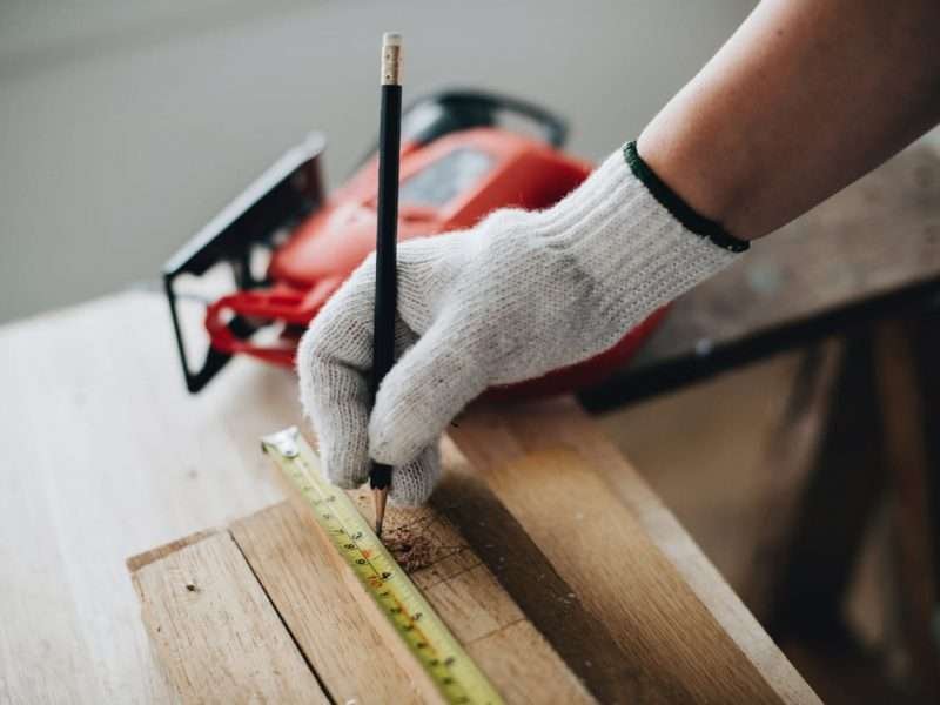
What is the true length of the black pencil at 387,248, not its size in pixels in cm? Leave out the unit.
18.9
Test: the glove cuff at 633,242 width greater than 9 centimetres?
no
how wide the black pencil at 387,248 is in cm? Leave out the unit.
0.7
